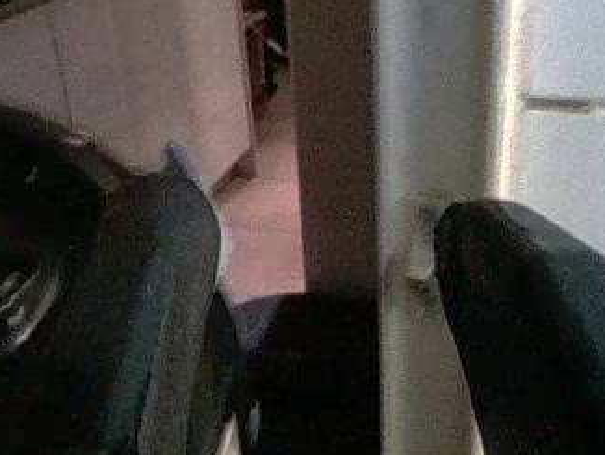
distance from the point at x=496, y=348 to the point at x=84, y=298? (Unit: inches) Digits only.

1.8

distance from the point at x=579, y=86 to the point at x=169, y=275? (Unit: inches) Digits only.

9.7

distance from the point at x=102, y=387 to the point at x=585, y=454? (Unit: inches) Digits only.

1.6

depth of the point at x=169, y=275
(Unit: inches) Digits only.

2.9

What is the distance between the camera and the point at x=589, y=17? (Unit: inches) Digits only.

10.5

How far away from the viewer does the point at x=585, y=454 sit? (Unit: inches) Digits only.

2.6

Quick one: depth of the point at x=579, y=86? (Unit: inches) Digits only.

11.1

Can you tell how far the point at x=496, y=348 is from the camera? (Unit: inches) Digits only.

3.5

